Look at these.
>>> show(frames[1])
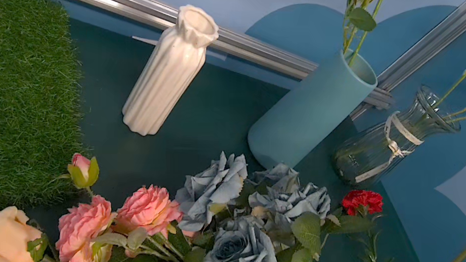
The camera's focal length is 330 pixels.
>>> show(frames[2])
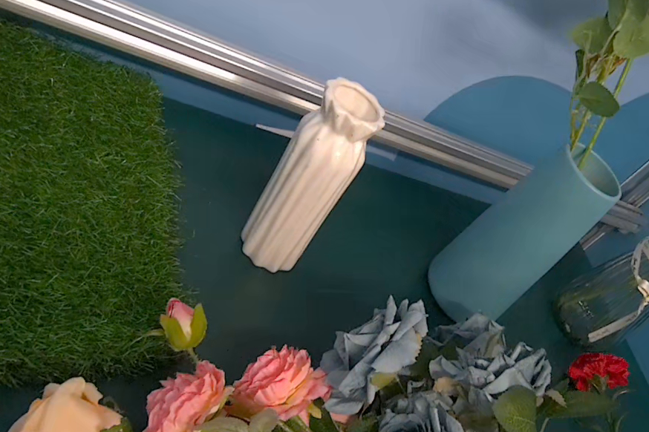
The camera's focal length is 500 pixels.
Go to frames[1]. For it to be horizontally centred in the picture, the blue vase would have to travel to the left.
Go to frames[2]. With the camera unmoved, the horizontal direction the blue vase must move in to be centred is left.
